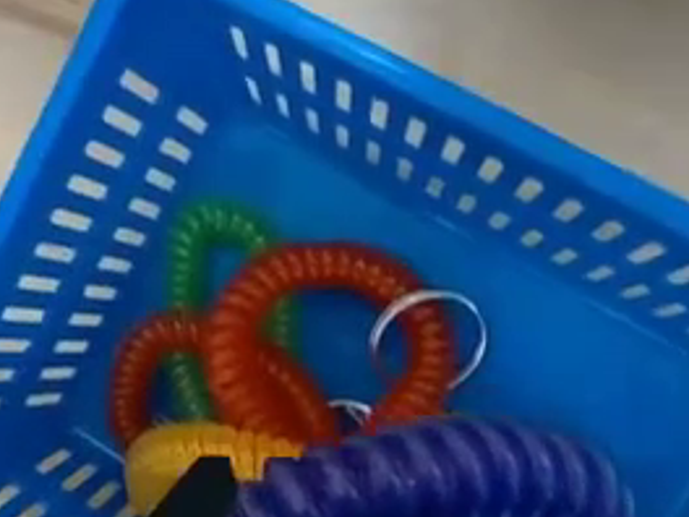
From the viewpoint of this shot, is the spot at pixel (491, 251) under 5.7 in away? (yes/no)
no
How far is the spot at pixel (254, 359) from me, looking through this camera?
6.7 in
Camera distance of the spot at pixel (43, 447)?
7.0 in
